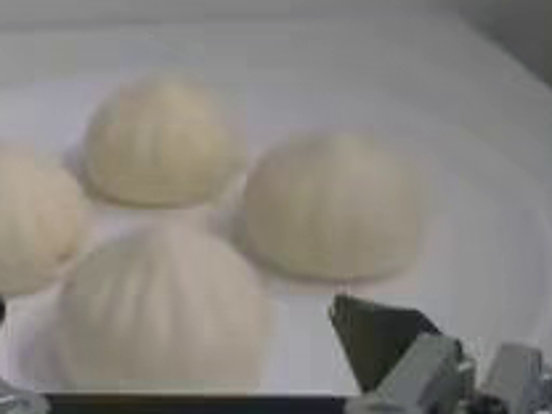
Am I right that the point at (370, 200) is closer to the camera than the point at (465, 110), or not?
yes
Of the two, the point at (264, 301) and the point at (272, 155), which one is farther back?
the point at (272, 155)
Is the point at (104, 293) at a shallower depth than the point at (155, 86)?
yes
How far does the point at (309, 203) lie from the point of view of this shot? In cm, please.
36 cm
